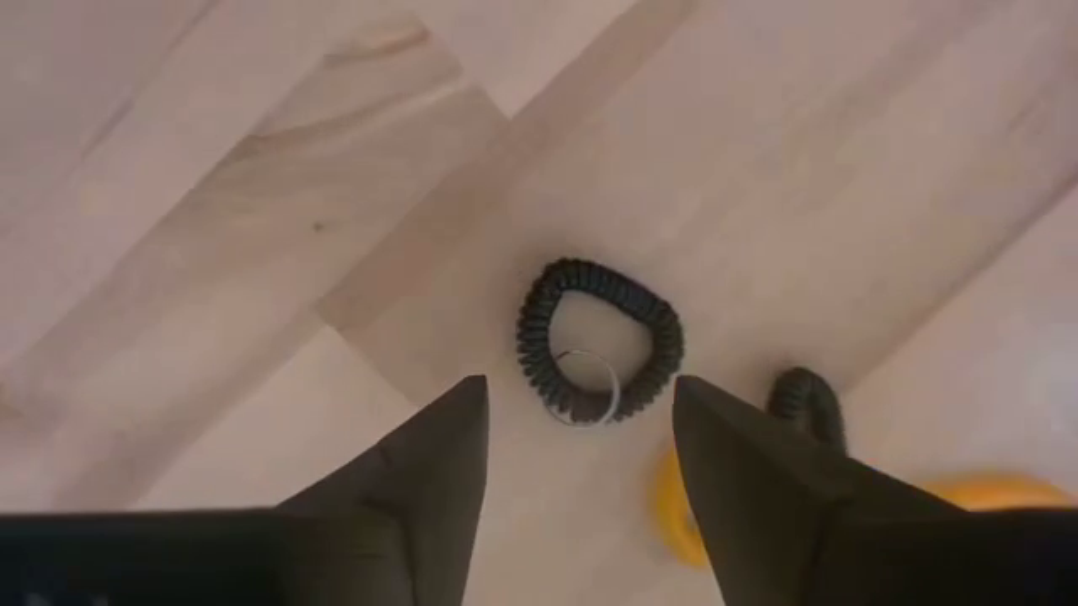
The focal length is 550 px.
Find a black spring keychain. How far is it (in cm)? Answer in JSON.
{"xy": [590, 406], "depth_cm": 16.6}
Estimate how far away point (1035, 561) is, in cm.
3.9
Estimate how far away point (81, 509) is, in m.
0.16
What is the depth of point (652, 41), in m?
0.16
